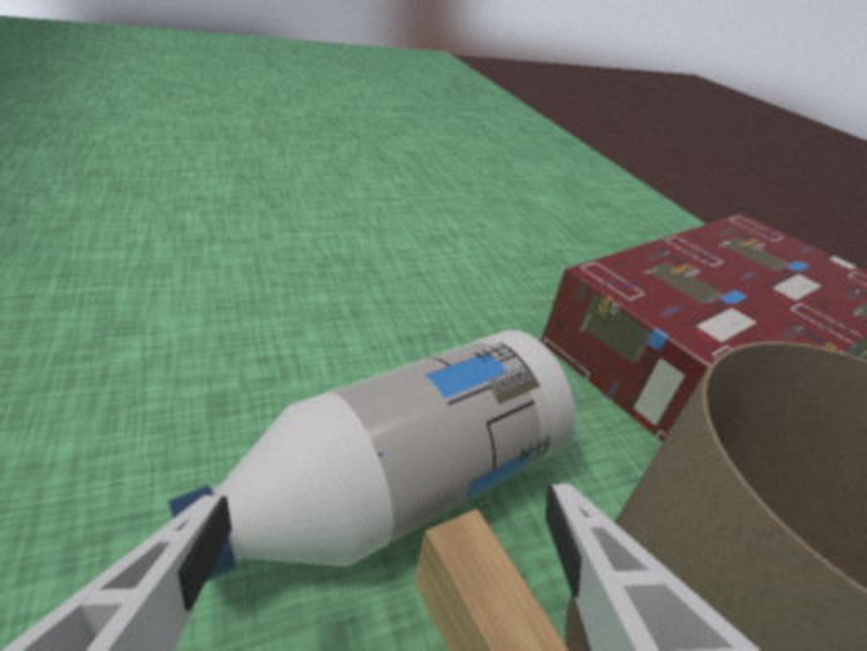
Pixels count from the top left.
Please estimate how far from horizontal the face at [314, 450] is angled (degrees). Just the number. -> 32
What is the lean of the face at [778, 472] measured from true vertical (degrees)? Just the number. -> 0
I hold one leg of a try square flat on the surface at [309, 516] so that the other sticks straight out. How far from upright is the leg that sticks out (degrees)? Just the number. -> 59
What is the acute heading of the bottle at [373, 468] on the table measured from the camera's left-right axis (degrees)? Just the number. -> 34
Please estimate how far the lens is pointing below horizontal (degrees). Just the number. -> 37
